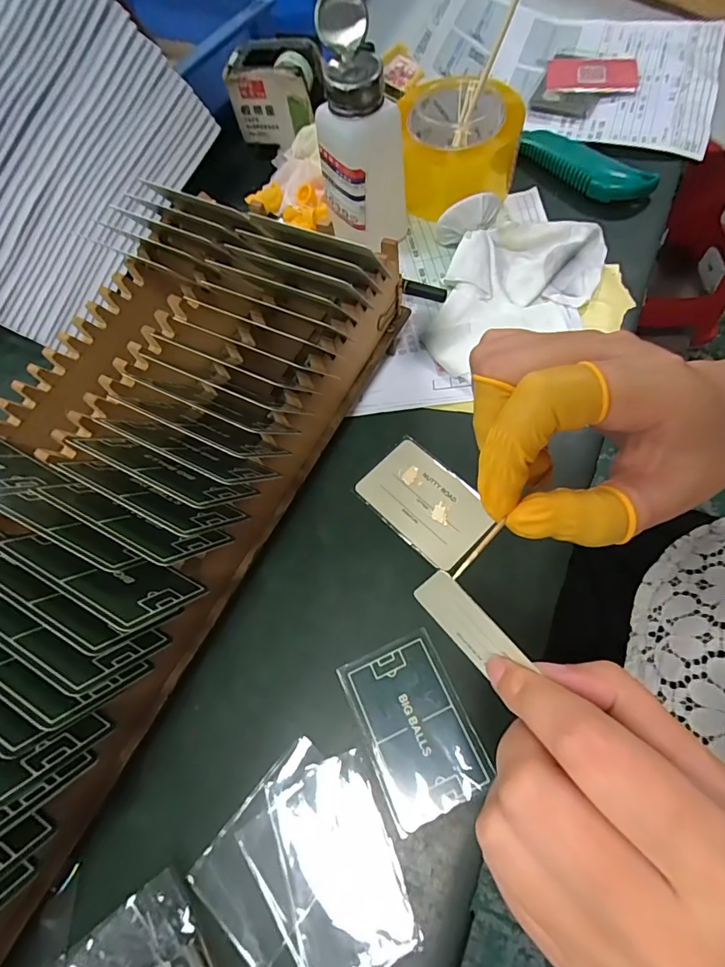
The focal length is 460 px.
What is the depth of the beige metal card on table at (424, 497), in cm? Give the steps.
Edges: (381, 460), (471, 549)
Actual span ≈ 8.4 cm
Span in the image = √((471 − 381)² + (549 − 460)²) = 127 px
Distance = focal length × actual span / span in the image = 460 × 8.4 / 127 = 30.4 cm
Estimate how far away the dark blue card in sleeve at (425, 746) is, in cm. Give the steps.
Edges: (376, 652), (450, 811)
Actual span ≈ 9.8 cm
Span in the image = √((450 − 376)² + (811 − 652)²) = 175 px
Distance = focal length × actual span / span in the image = 460 × 9.8 / 175 = 25.8 cm
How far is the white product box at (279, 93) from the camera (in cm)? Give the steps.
Edges: (281, 37), (282, 150)
Actual span ≈ 10.7 cm
Span in the image = √((282 − 281)² + (150 − 37)²) = 113 px
Distance = focal length × actual span / span in the image = 460 × 10.7 / 113 = 43.6 cm
